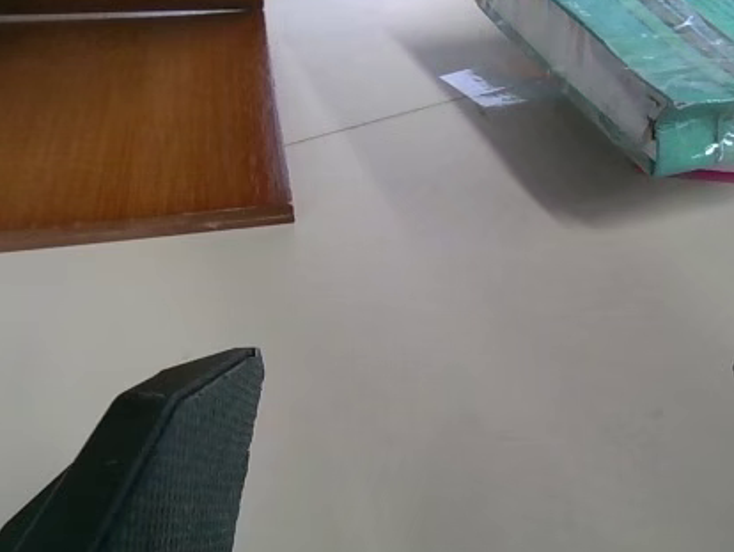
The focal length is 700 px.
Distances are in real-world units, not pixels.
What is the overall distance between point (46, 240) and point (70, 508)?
0.665 feet

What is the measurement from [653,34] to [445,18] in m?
0.136

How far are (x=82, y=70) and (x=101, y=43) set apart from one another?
0.026 metres

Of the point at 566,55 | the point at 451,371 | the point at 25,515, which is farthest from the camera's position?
the point at 566,55

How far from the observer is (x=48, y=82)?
0.319 m

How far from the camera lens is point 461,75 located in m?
0.326

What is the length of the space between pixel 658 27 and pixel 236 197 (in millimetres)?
173

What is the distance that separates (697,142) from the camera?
229 mm

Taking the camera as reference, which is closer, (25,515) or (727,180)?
(25,515)

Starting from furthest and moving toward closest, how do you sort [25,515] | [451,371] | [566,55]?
[566,55]
[451,371]
[25,515]

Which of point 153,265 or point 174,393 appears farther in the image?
point 153,265

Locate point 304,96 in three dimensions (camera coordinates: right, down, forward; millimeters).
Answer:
(-27, -78, 316)

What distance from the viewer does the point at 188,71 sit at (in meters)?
0.324

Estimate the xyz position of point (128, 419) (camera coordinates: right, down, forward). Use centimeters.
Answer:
(-2.5, 1.5, 7.5)

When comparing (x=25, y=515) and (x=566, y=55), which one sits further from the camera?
(x=566, y=55)

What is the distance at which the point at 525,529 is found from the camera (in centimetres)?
15.6

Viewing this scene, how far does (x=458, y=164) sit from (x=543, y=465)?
140mm

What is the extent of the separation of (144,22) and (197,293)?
0.191 metres

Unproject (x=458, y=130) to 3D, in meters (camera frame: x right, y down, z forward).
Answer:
(0.039, -0.060, 0.293)

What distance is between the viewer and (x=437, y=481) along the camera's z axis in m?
0.168

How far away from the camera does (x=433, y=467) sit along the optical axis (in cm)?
17.1

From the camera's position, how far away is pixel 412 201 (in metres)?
0.260

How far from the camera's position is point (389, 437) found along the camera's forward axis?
0.179m
